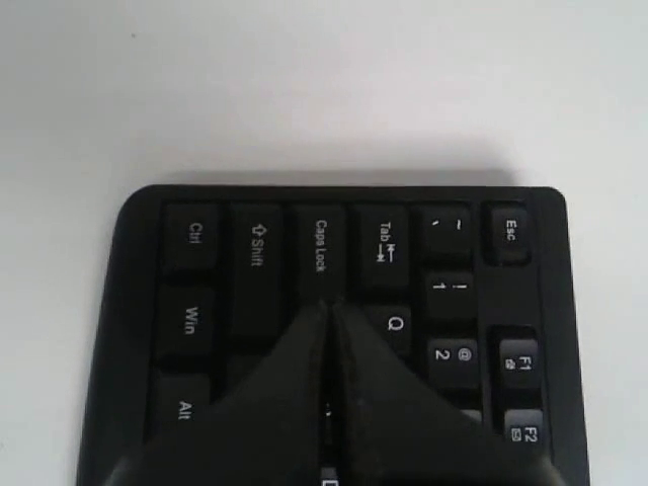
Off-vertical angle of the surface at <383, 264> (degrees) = 89
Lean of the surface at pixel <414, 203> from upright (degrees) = 67
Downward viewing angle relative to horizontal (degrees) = 82
